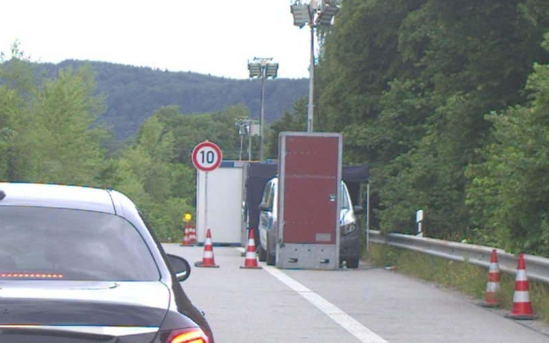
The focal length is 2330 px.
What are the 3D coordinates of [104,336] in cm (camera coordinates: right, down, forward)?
(-63, 61, 860)

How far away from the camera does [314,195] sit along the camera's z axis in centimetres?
4610

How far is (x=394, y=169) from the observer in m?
62.1

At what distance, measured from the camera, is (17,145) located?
211ft

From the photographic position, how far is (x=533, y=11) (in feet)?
153

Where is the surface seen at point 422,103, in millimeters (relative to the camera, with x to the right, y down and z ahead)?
(3969, -1795, 62674)

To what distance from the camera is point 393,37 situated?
65678mm

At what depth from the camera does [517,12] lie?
158 feet

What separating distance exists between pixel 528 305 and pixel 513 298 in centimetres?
76

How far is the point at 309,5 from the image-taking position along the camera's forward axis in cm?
4618

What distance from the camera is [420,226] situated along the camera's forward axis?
166 ft

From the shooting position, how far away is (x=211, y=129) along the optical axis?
4639 centimetres

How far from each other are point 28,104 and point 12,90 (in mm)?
631

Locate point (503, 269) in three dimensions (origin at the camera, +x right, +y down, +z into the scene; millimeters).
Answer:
(3412, 1455, 34955)
